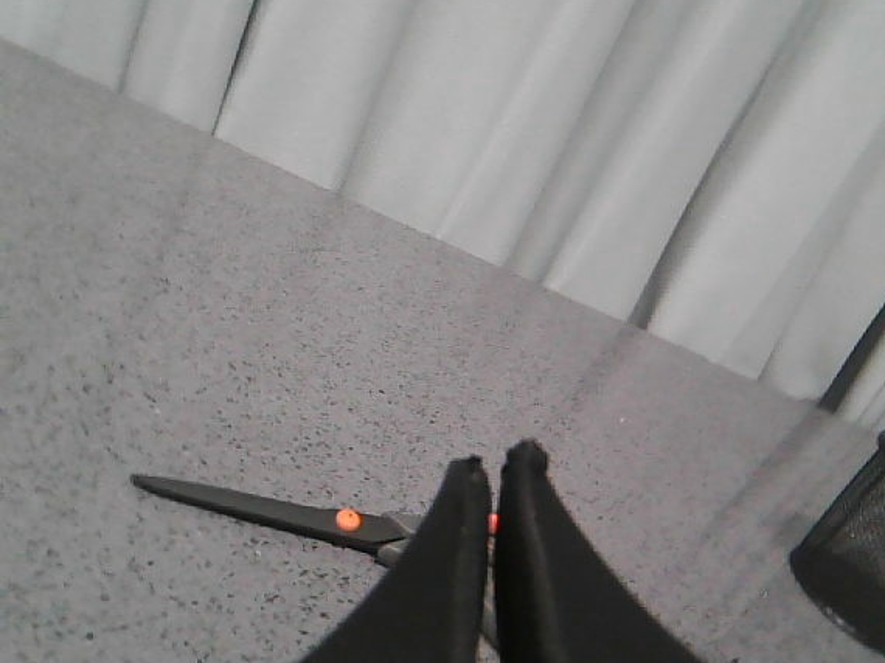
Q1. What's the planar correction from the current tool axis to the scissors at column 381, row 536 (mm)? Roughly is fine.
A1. The move is 44 millimeters left and 126 millimeters down.

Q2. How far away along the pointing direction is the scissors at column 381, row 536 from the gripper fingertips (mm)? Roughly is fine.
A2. Something like 158 millimeters.

